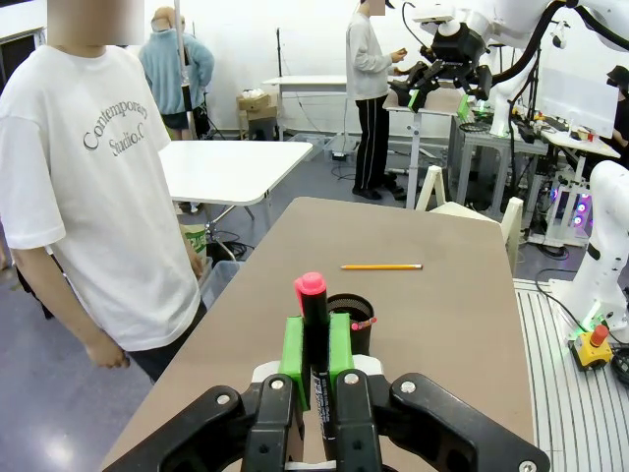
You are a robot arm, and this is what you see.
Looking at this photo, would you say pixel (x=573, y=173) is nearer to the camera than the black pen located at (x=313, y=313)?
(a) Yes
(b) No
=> (b) No
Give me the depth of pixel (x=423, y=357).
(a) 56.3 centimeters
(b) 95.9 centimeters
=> (a) 56.3 centimeters
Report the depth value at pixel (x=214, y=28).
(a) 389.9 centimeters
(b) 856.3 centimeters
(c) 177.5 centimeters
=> (a) 389.9 centimeters
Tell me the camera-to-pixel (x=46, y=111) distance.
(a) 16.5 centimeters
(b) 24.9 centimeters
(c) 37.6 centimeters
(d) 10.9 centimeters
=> (c) 37.6 centimeters
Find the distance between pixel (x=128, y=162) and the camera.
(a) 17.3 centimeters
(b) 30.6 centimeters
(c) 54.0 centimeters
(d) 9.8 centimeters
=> (c) 54.0 centimeters
